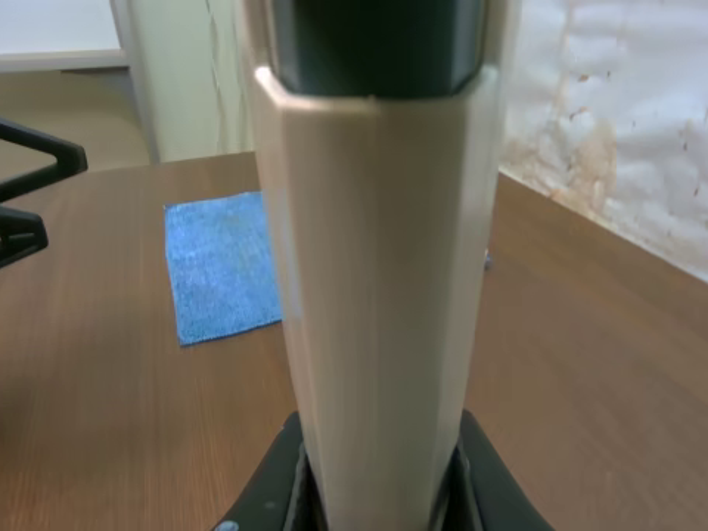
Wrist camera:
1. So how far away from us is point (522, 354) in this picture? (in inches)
About 15in.
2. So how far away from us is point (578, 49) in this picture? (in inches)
About 22in.
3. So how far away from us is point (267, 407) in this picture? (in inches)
About 14in.
